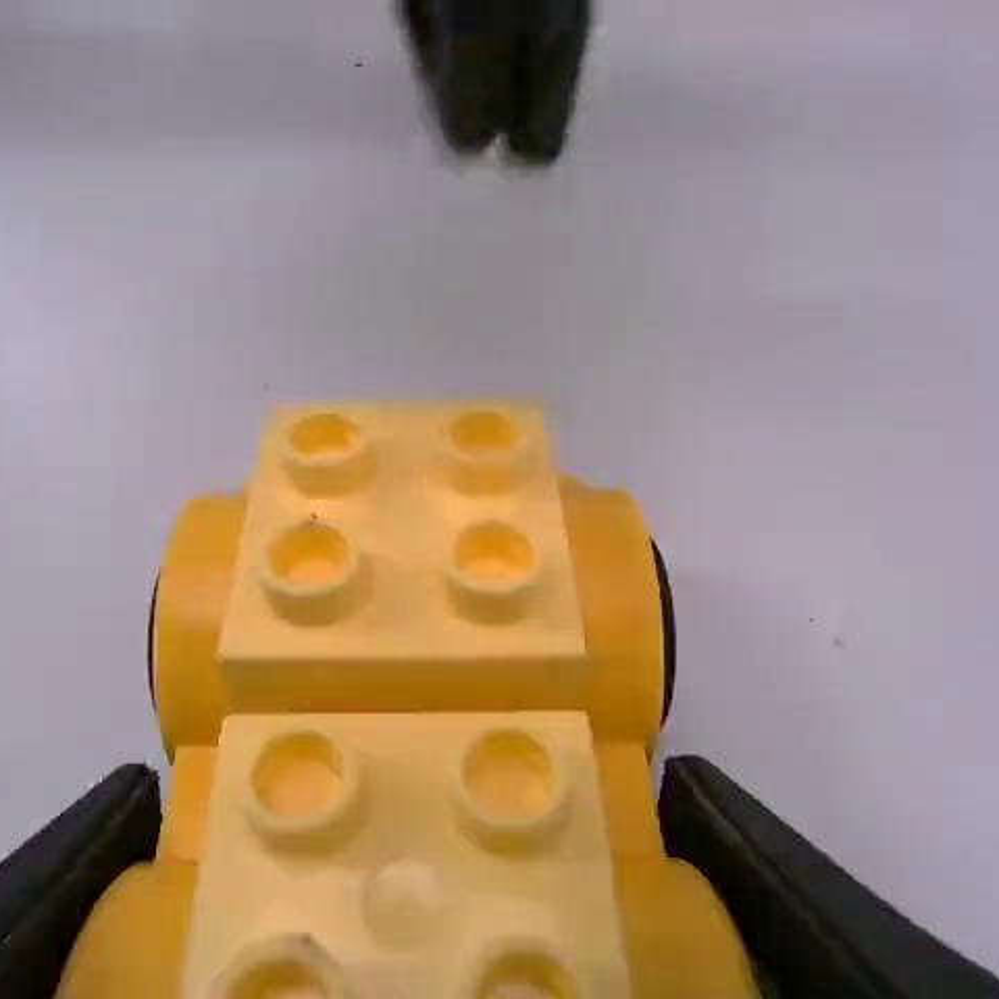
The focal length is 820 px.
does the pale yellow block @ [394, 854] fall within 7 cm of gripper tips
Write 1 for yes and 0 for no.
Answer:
1
